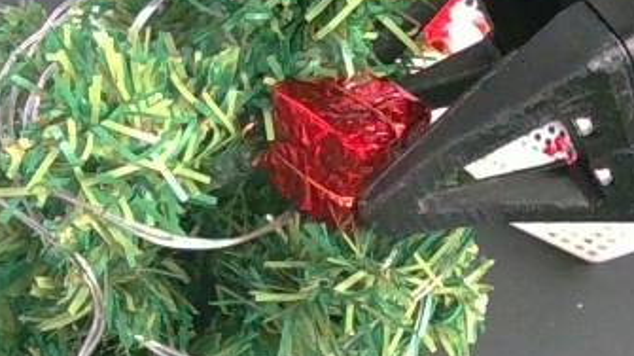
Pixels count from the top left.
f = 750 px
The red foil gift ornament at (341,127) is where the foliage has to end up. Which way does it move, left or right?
right
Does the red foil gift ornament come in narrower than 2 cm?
no
